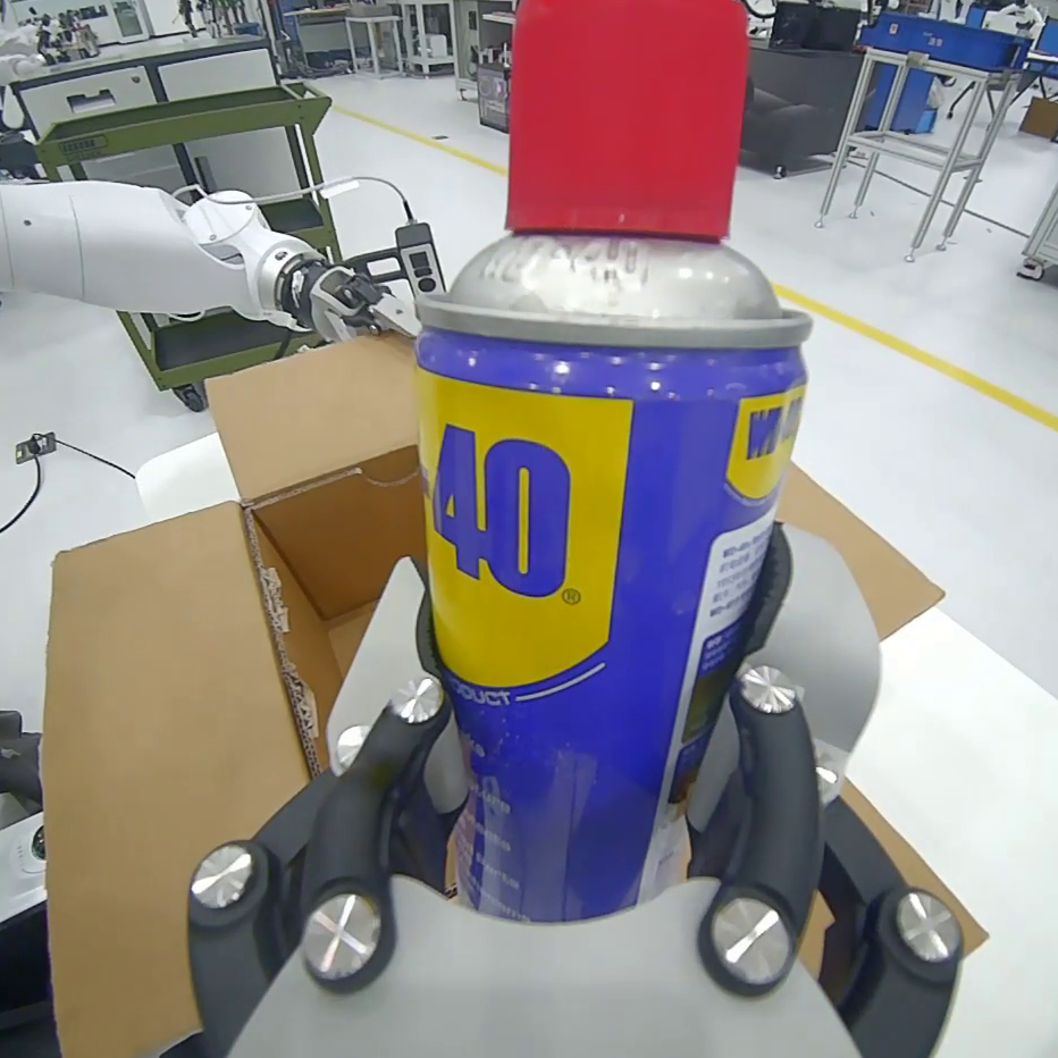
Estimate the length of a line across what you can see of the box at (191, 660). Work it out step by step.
True size ≈ 43.8 cm
Opposite edges: (51, 966), (336, 346)
Size in pixels = √((336 - 51)² + (966 - 346)²) = 682 px
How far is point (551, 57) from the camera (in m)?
0.066
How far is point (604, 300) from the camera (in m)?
0.069
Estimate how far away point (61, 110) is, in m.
1.227
